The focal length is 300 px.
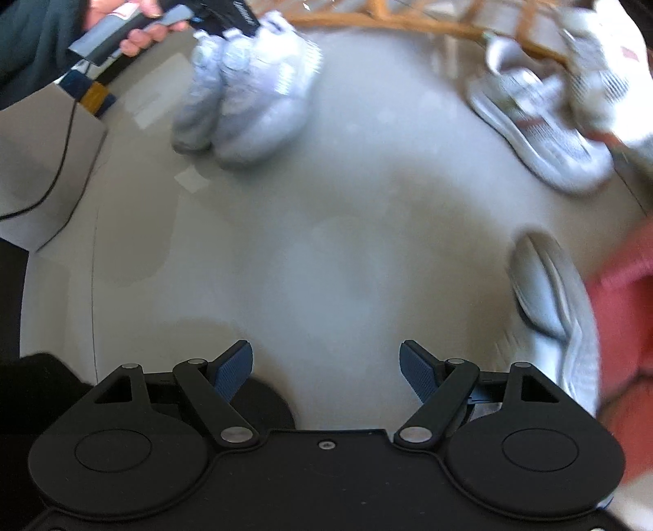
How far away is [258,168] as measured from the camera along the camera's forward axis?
301mm

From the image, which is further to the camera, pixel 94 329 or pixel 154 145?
pixel 154 145

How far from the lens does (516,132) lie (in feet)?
0.657

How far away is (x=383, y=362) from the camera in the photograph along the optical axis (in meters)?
0.199

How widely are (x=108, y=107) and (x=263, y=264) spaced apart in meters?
0.814

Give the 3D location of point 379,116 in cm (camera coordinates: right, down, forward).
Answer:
(4.9, -15.8, 27.2)

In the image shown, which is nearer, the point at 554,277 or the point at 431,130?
the point at 554,277

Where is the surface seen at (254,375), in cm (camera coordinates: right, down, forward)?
(-6.0, 7.9, 22.7)

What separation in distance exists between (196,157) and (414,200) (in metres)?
0.285

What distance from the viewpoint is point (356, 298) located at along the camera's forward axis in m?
0.221

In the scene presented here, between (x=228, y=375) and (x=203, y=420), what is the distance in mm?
45

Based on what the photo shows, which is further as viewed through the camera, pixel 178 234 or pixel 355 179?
pixel 178 234

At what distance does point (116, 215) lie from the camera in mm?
387

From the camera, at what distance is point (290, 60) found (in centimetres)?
27.4

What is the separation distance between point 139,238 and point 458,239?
0.368m

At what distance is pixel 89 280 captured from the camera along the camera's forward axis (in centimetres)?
36.6

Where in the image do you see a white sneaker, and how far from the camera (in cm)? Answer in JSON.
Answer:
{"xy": [539, 131], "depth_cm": 17.7}

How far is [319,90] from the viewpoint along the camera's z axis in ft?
1.038
